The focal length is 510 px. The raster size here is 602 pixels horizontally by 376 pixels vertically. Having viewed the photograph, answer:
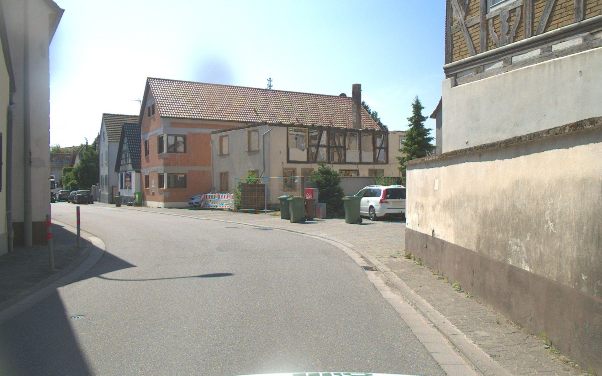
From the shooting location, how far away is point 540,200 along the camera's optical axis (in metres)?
5.06

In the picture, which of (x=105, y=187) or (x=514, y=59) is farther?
(x=105, y=187)

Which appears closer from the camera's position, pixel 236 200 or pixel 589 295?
pixel 589 295

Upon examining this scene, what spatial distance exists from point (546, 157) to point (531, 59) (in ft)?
15.6

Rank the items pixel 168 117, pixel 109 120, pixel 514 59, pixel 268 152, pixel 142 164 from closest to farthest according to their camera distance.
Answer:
pixel 514 59 → pixel 268 152 → pixel 168 117 → pixel 142 164 → pixel 109 120

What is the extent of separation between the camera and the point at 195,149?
41.8m

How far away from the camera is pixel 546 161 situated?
4977mm

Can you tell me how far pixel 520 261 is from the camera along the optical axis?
5473 mm

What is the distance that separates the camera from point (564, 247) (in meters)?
4.57

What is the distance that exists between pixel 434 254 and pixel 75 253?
8097 mm

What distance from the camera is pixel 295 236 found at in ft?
52.5

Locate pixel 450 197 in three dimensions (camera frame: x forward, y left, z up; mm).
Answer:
(8030, -2294, -190)

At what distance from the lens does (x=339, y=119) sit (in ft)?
163

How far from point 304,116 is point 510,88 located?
38973 mm

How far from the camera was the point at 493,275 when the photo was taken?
6197 millimetres

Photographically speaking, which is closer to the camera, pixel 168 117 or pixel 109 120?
pixel 168 117

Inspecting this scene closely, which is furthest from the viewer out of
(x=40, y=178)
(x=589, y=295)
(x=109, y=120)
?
(x=109, y=120)

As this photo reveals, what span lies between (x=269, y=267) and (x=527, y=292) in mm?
5201

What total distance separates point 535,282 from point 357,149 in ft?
103

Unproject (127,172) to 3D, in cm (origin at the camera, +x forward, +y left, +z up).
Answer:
(5044, 1780, 122)

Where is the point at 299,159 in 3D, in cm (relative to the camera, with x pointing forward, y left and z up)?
(3312, 42, 161)

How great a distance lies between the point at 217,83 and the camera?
154 ft

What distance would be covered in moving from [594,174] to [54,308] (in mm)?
6174
